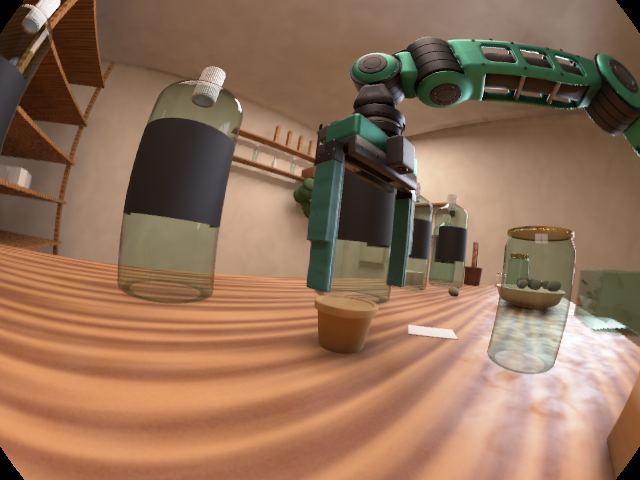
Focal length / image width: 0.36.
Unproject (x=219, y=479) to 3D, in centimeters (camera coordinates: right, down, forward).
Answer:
(-4.6, 10.8, 5.5)

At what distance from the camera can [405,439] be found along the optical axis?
96 millimetres

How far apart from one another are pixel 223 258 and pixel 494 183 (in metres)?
3.856

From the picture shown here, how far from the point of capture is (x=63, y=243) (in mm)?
1480

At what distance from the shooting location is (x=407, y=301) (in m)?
0.577

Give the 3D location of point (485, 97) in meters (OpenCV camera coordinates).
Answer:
(0.236, -0.203, 0.222)

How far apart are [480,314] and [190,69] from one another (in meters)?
3.676

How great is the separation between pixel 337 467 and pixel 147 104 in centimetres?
354.6

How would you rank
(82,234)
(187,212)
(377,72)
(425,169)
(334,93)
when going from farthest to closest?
(425,169)
(334,93)
(82,234)
(187,212)
(377,72)

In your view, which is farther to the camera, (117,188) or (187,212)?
(117,188)

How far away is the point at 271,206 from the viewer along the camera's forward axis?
340.3 cm

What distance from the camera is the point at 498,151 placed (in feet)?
7.712

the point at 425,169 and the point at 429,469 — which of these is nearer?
the point at 429,469

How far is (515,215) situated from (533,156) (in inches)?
34.64

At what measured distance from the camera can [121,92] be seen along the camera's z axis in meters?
1.740

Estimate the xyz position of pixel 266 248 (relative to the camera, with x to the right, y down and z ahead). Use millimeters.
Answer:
(-803, 128, 3382)

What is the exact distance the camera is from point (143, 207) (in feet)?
0.865

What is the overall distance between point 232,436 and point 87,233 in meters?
3.161

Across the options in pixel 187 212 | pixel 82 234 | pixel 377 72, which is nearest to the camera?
pixel 377 72

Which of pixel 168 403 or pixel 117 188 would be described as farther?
pixel 117 188

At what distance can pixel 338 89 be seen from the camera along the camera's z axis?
2628mm

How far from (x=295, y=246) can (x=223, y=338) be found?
138.33 inches

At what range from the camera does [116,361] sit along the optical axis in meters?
0.113
